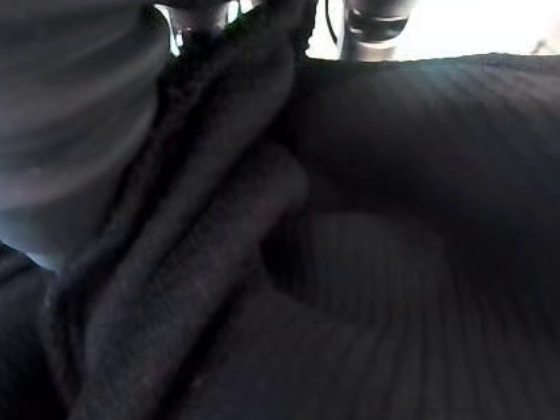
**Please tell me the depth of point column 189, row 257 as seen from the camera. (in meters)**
Somewhere near 0.062 meters.

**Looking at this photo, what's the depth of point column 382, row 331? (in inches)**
It's about 2.9 inches away.

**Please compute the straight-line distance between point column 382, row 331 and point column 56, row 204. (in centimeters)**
Just about 5.8 centimeters.

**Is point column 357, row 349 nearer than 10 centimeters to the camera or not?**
Yes

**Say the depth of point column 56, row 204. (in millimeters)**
It's roughly 60 millimeters from the lens.

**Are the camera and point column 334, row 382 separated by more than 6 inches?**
No

